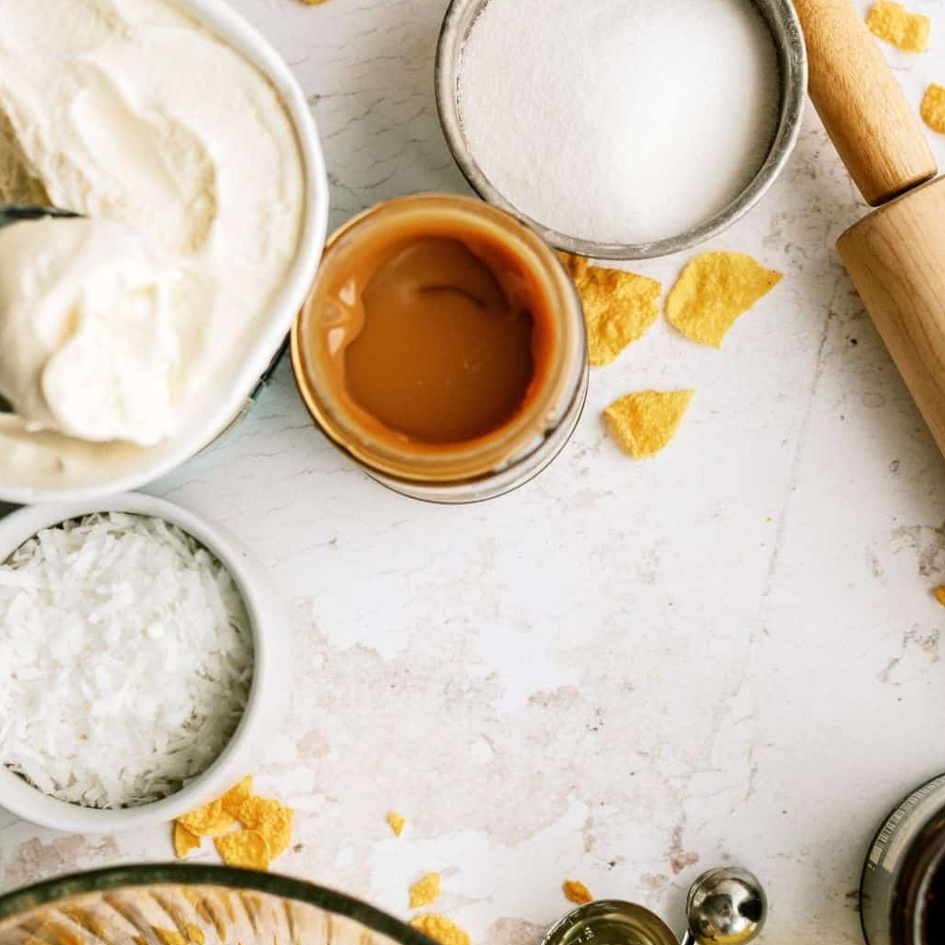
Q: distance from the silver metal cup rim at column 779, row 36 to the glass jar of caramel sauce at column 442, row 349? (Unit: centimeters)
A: around 10.9 centimeters
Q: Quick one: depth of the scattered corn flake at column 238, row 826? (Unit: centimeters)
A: around 52.8 centimeters
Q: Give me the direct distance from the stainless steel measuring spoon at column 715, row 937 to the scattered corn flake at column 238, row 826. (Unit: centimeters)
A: around 12.2 centimeters
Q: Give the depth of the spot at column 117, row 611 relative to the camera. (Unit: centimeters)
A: around 49.7 centimeters
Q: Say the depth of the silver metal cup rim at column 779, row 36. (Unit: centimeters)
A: around 50.0 centimeters
